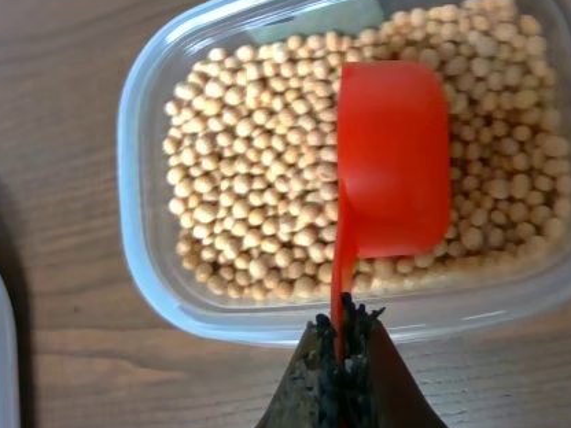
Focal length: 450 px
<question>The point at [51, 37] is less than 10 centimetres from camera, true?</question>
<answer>No.</answer>
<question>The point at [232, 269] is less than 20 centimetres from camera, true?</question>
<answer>Yes.</answer>
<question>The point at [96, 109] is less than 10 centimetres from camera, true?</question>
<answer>No.</answer>
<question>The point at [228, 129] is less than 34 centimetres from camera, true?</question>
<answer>Yes.</answer>
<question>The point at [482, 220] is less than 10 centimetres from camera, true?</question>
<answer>No.</answer>
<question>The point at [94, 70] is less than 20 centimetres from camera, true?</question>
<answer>No.</answer>
